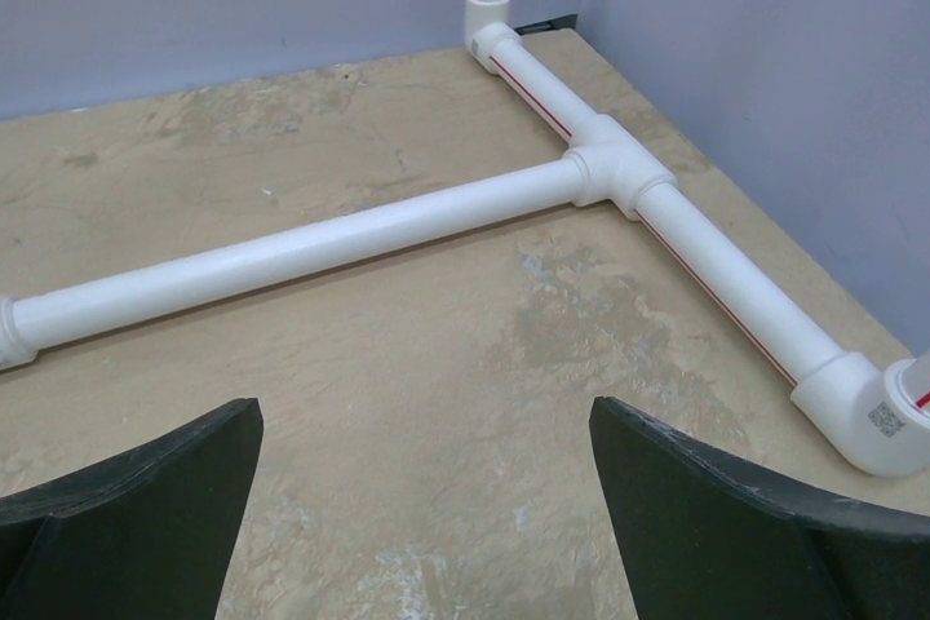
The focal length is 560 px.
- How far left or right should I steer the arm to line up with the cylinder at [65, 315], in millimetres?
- 169 millimetres left
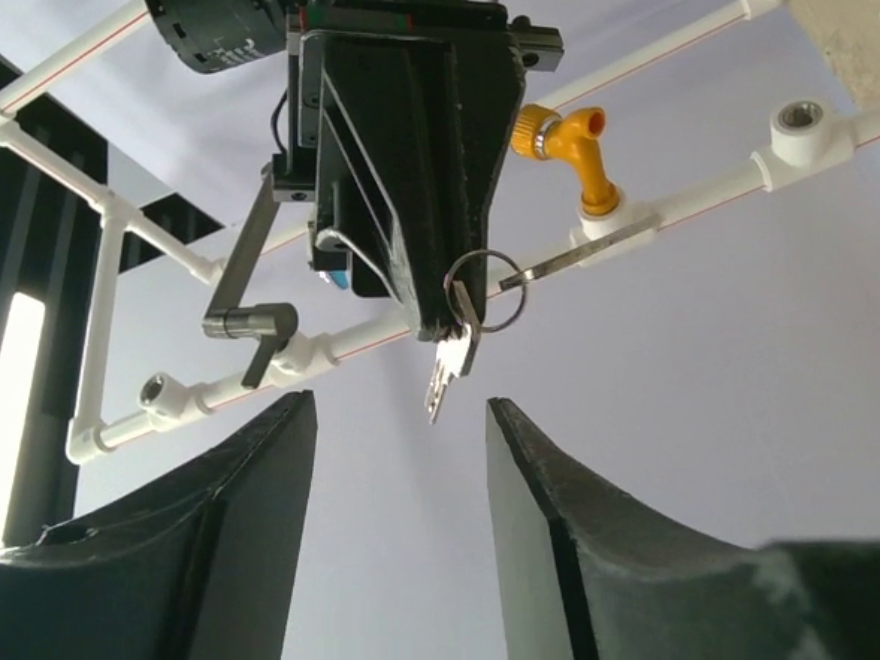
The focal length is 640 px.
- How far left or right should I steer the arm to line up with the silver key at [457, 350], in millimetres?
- 13 millimetres right
